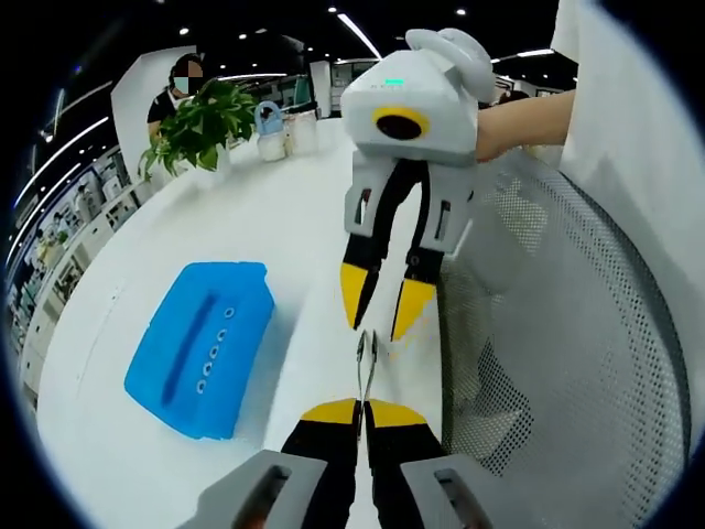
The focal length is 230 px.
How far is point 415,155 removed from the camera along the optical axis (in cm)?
12.6

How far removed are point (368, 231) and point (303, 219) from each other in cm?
23.2

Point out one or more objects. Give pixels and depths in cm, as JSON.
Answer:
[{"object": "tweezers", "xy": [359, 381], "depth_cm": 18.0}]

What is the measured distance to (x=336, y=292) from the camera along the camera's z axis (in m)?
0.246

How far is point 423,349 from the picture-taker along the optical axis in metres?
0.196

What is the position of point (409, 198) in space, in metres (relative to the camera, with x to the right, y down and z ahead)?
(0.076, -0.149, 0.382)

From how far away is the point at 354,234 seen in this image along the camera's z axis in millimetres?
158

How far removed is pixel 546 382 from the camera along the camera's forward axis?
0.142 metres

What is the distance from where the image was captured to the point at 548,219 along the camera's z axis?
0.163m

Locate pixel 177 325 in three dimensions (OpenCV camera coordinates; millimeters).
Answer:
(-206, 45, 191)

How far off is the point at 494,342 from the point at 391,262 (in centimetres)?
14.6

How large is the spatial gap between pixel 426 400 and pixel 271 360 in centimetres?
14.0

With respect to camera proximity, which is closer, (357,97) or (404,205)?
(357,97)

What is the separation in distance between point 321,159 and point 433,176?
1.798 feet

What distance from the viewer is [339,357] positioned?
0.195 m

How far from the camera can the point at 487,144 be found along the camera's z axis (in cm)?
13.6

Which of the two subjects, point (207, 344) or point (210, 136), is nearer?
point (207, 344)
